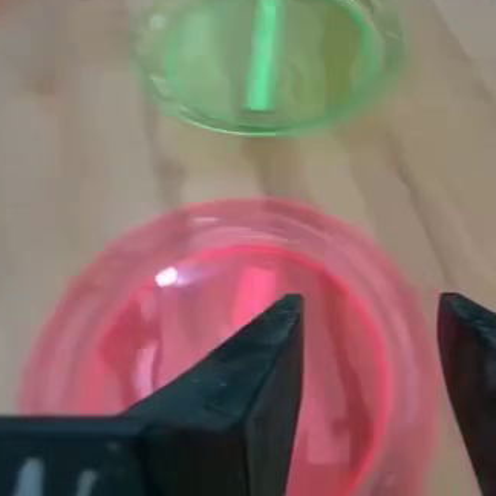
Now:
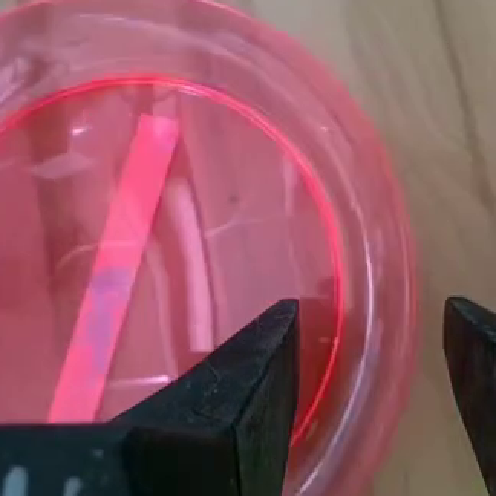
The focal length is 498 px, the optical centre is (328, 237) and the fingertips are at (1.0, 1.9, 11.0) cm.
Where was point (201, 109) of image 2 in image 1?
[286, 266]
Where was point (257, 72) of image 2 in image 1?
[319, 243]
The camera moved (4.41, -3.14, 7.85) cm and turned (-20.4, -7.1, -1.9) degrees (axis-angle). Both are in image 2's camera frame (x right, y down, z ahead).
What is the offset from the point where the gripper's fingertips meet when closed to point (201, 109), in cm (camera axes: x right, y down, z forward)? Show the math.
Match in image 1: (286, 266)
Lens distortion: small
Without the rotation = (286, 266) rotated by (20.4, 7.1, 1.9) degrees = (350, 84)
Parallax in x = 350 - 201 = 149 px
Pixels from centre = 350 - 328 = 22 px
Depth = (focal length * move right - pixels from centre * move ahead) / parallax = (498 * 4.41 - 22 * 7.85) / 149 = (2196.18 - 172.7) / 149 = 2023.48 / 149 = 13.6 cm
Right of the camera = (x - centre x) * depth / focal length = (201 - 328) * 13.6 / 498 = -3.5 cm
Down from the camera = (y - centre y) * depth / focal length = (109 - 237) * 13.6 / 498 = -3.5 cm
From the fingertips = (right, down, depth) - fingertips = (-3.5, -3.5, 13.6) - (1.0, 1.9, 11.0) = (-4.5, -5.4, 2.6) cm
Between the fingers? no
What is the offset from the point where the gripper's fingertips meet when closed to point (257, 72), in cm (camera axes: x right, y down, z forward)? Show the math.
Match in image 1: (319, 243)
Lens distortion: small
Without the rotation = (319, 243) rotated by (20.4, 7.1, 1.9) degrees = (386, 59)
Parallax in x = 386 - 257 = 129 px
Pixels from centre = 386 - 328 = 58 px
Depth = (focal length * move right - pixels from centre * move ahead) / parallax = (498 * 4.41 - 58 * 7.85) / 129 = (2196.18 - 455.3) / 129 = 1740.88 / 129 = 13.5 cm
Right of the camera = (x - centre x) * depth / focal length = (257 - 328) * 13.5 / 498 = -1.9 cm
Down from the camera = (y - centre y) * depth / focal length = (72 - 237) * 13.5 / 498 = -4.5 cm
From the fingertips = (right, down, depth) - fingertips = (-1.9, -4.5, 13.5) - (1.0, 1.9, 11.0) = (-2.9, -6.4, 2.5) cm
Between the fingers? no
